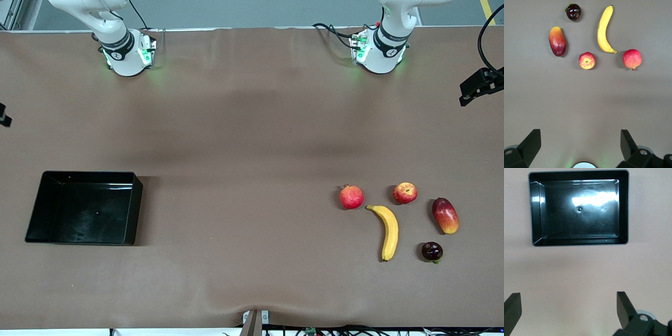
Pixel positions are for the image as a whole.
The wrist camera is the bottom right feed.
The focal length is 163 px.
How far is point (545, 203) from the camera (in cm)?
62.0
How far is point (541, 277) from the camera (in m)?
0.664
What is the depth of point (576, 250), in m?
0.646
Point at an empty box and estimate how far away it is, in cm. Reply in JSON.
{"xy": [624, 206], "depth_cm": 56.4}
